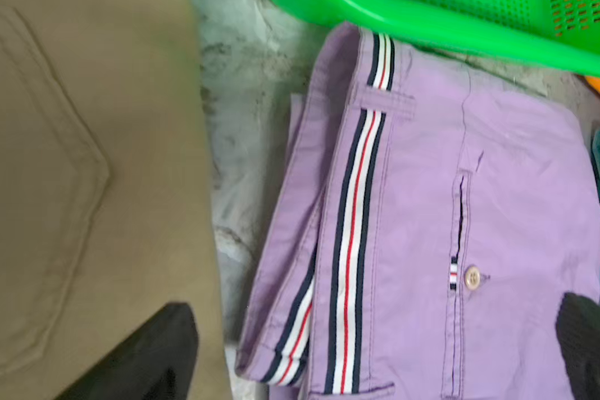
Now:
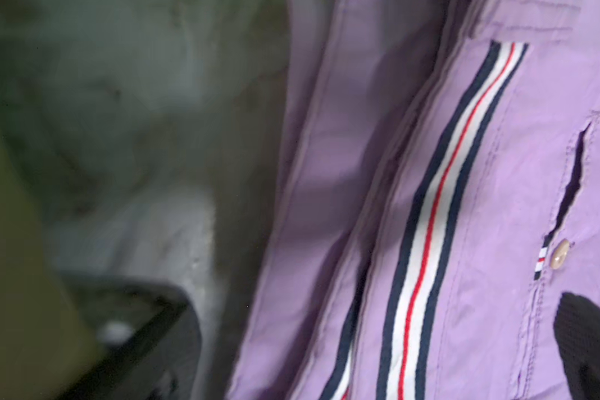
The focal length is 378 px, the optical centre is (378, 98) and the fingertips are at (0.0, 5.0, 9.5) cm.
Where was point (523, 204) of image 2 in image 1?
[423, 219]
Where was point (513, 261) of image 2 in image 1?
[424, 257]
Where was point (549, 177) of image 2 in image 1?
[441, 207]
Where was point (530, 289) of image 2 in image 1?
[449, 295]
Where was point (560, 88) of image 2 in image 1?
[420, 144]
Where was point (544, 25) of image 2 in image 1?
[389, 106]
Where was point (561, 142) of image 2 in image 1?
[442, 184]
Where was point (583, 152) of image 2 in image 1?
[463, 196]
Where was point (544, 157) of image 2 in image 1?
[431, 191]
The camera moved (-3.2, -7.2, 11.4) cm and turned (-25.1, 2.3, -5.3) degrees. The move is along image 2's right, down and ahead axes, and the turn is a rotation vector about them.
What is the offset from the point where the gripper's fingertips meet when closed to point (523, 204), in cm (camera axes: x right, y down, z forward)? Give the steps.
Match in image 1: (423, 219)
Lens distortion: small
With the camera's turn undone = (423, 219) rotated by (25.1, -2.3, 5.3) degrees = (403, 52)
Disparity in y = 52 - 204 = -152 px
Pixels from centre = 52 - 98 = -46 px
Depth = (focal length × move down - pixels from centre × move ahead) / disparity = (378 × (-7.2) - (-46) × 11.4) / (-152) = (-2721.6 - (-524.4)) / (-152) = -2197.2 / (-152) = 14.5 cm
Right of the camera ≈ 5.6 cm
Down from the camera ≈ 3.8 cm
From the fingertips = (right, down, depth) - fingertips = (5.6, 3.8, 14.5) - (0.0, 5.0, 9.5) = (5.6, -1.2, 5.0) cm
Would the fingertips close on that exact spot? no
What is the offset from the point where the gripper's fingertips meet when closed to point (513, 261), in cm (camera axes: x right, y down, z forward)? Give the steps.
Match in image 1: (424, 257)
Lens distortion: small
With the camera's turn undone = (424, 257) rotated by (25.1, -2.3, 5.3) degrees = (399, 85)
Disparity in y = 85 - 261 = -176 px
Pixels from centre = 85 - 98 = -13 px
Depth = (focal length × move down - pixels from centre × move ahead) / disparity = (378 × (-7.2) - (-13) × 11.4) / (-176) = (-2721.6 - (-148.2)) / (-176) = -2573.4 / (-176) = 14.6 cm
Right of the camera ≈ 5.2 cm
Down from the camera ≈ 5.9 cm
From the fingertips = (right, down, depth) - fingertips = (5.2, 5.9, 14.6) - (0.0, 5.0, 9.5) = (5.2, 0.9, 5.1) cm
Would the fingertips close on that exact spot? no
